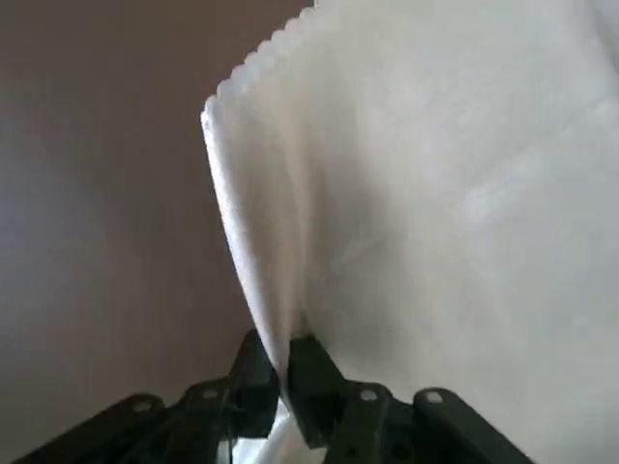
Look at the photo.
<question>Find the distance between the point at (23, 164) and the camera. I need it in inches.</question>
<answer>6.5 in</answer>
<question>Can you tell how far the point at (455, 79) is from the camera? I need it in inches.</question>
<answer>5.7 in</answer>
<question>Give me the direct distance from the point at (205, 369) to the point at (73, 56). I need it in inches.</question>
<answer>5.9 in</answer>
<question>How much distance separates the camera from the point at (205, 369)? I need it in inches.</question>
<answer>7.1 in</answer>
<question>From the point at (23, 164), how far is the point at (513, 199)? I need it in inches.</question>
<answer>8.4 in</answer>
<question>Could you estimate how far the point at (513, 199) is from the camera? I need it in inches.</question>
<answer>6.0 in</answer>
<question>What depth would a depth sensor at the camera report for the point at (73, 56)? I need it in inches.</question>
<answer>6.0 in</answer>
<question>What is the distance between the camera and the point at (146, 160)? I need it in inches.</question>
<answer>6.3 in</answer>
